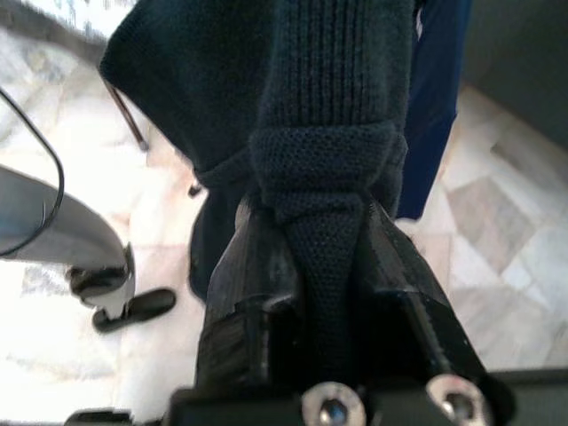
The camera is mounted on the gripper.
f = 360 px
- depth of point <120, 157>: 41.3 in
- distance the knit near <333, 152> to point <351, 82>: 0.5 in
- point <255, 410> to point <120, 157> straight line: 44.0 in
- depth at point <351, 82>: 2.5 in
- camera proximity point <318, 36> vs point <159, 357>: Point <318, 36>
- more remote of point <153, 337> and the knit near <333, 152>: Point <153, 337>
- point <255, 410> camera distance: 2.2 in
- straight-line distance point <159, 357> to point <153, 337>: 1.8 in
